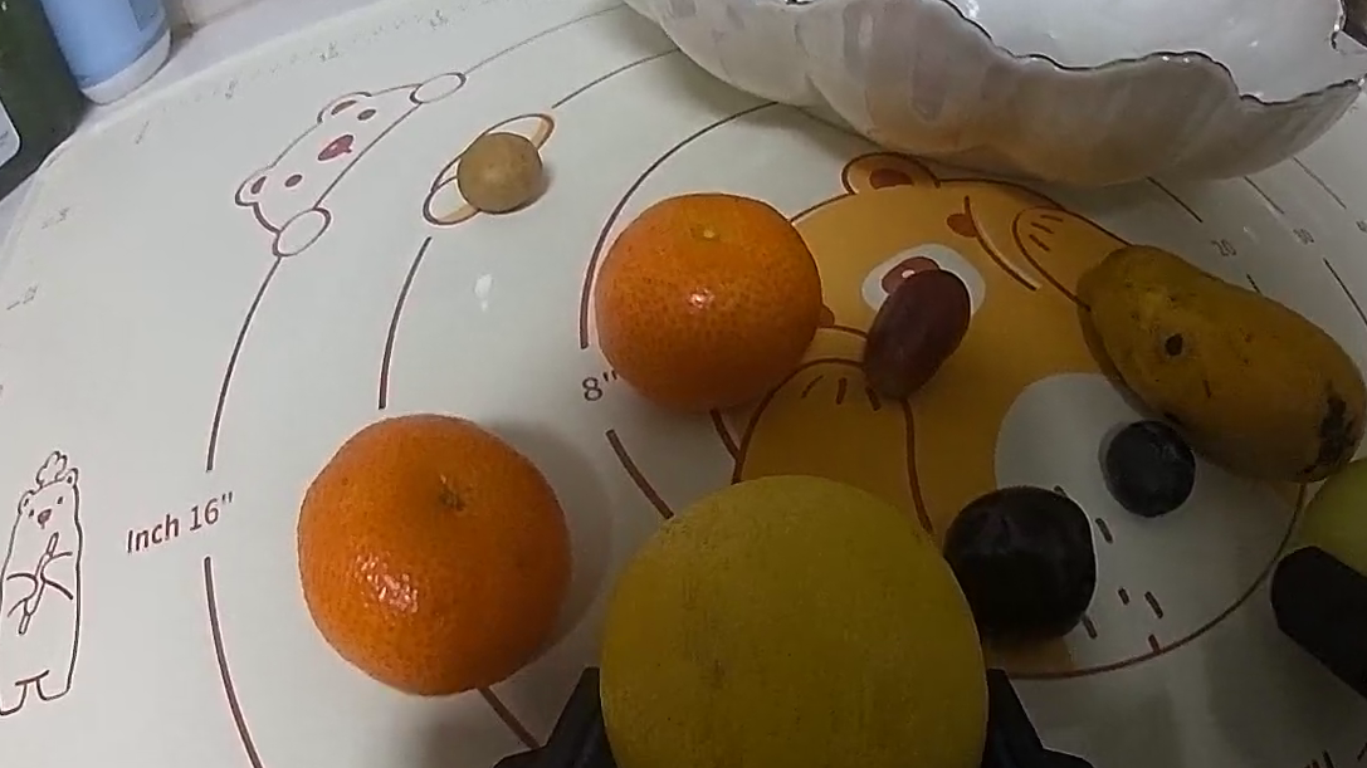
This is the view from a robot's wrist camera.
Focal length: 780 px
From the camera's view, a person staring at the dark round berry hears 'look at the red grape at pixel (918, 332)'. Which way do they turn, right or left?
Answer: left
Which way should I push the yellow mango to get it closer to the small tan fruit at pixel (503, 175): left or right, from the camera's view?
Answer: left
A person stands across from the camera looking straight at it. To that person, is the yellow mango on the left or right side of the small tan fruit at pixel (503, 175)?
Answer: left
